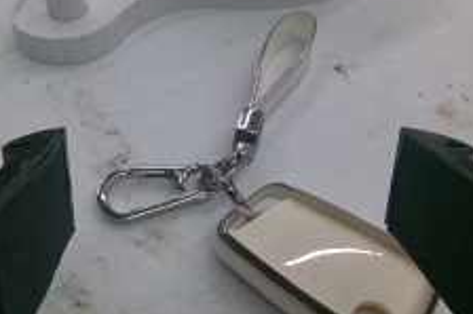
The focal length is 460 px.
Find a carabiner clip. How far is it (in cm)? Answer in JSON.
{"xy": [176, 173], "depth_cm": 17.9}
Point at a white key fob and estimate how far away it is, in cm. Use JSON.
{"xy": [322, 262], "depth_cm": 14.7}
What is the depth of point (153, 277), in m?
0.156
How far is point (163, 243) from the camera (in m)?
0.165
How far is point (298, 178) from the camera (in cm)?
18.2
